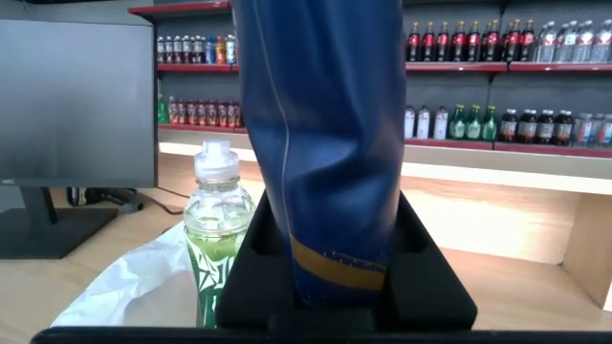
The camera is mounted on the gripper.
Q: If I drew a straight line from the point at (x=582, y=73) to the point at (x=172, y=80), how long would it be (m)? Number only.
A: 2.55
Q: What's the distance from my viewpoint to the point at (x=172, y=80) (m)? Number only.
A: 2.31
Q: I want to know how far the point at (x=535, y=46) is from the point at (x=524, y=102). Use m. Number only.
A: 0.33
